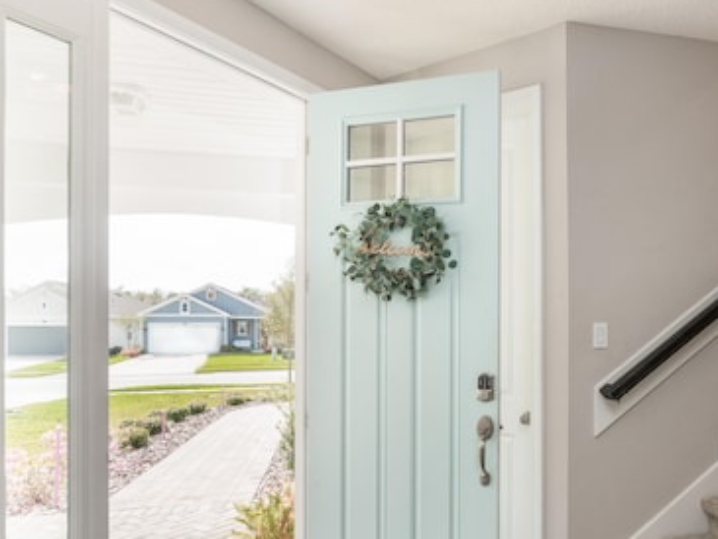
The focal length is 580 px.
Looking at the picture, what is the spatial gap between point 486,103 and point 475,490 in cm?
161

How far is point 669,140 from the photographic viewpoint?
259cm

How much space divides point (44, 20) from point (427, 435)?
191cm

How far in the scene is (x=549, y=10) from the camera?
2499 millimetres

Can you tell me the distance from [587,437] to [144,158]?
321 cm

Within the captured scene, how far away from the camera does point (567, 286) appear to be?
2471 mm

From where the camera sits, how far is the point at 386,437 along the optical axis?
2475 mm

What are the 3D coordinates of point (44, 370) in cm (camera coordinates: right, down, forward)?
(-94, 32, 191)

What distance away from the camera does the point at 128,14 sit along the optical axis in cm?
222

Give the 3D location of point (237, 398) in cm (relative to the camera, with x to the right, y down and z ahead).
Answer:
(-82, 91, 412)

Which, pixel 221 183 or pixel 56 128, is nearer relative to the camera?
pixel 56 128

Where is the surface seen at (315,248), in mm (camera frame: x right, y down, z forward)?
(-177, -84, 2721)

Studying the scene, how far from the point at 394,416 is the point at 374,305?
1.61 ft

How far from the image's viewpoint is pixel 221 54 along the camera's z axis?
249cm

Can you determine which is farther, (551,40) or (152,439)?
(152,439)

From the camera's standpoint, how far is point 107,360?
6.70 ft

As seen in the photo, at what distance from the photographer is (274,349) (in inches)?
158

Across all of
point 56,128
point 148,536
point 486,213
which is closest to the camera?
point 56,128

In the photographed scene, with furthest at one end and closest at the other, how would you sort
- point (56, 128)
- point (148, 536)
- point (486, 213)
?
point (148, 536) → point (486, 213) → point (56, 128)

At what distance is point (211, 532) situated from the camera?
11.7ft

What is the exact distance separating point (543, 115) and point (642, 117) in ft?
1.51

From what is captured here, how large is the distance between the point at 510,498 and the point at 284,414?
1.56 meters

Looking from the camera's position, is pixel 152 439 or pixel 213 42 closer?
pixel 213 42
